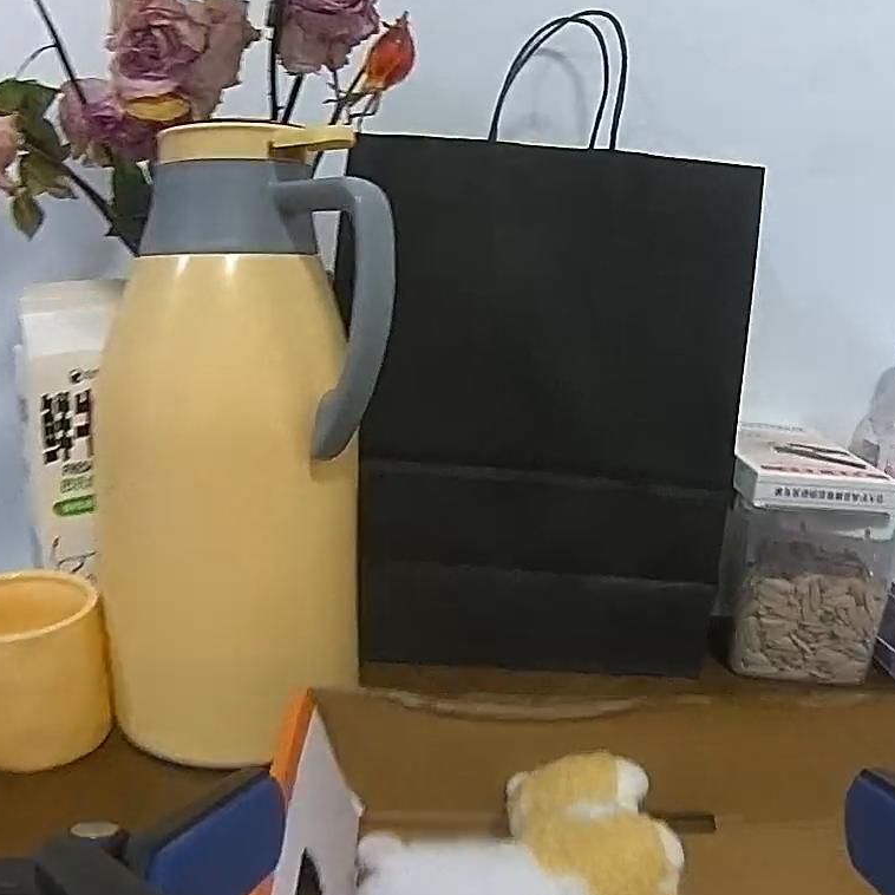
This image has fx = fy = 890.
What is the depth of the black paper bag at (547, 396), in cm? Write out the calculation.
Real size ≈ 32.4 cm
Edges: (539, 668), (556, 147)
Size in the image = √((556 − 539)² + (668 − 147)²) = 521 px
Depth = focal length × real size ÷ size in the image = 890 × 32.4 ÷ 521 = 55.3 cm
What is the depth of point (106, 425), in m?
0.37
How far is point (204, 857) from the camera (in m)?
0.11
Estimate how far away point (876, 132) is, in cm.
58.2
